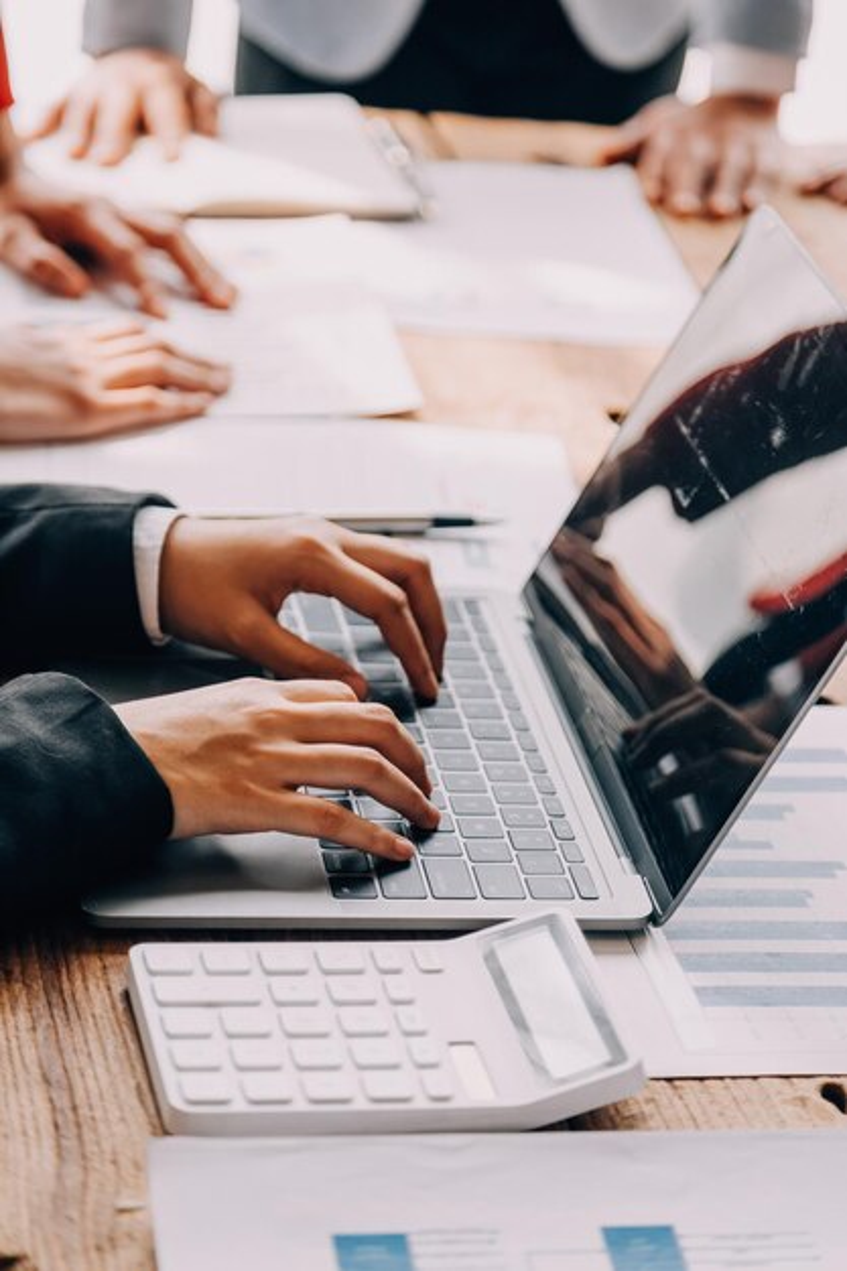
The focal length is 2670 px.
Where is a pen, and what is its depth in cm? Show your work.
Pixel: (415, 522)
Edges: (334, 522), (500, 522)
Size in the image = 500 - 334 = 166 px
True size: about 8.0 cm
Distance = focal length * true size / size in the image = 2670 * 8.0 / 166 = 128.7 cm
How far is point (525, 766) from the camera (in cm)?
111.1
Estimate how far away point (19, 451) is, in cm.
131.5
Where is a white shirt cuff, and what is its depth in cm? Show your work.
Pixel: (151, 563)
Edges: (149, 638), (153, 508)
Size in the image = sqrt((153 - 149)^2 + (638 - 508)^2) = 130 px
True size: about 5.7 cm
Distance = focal length * true size / size in the image = 2670 * 5.7 / 130 = 117.1 cm
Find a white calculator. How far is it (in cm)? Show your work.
Pixel: (378, 1034)
Edges: (143, 1034), (614, 1030)
Size in the image = sqrt((614 - 143)^2 + (1034 - 1030)^2) = 471 px
True size: about 16.7 cm
Distance = focal length * true size / size in the image = 2670 * 16.7 / 471 = 94.7 cm
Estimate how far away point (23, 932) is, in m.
0.997
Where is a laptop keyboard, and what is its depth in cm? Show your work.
Pixel: (462, 770)
Edges: (328, 599), (518, 900)
Size in the image = sqrt((518 - 328)^2 + (900 - 599)^2) = 356 px
True size: about 14.6 cm
Distance = focal length * true size / size in the image = 2670 * 14.6 / 356 = 109.5 cm
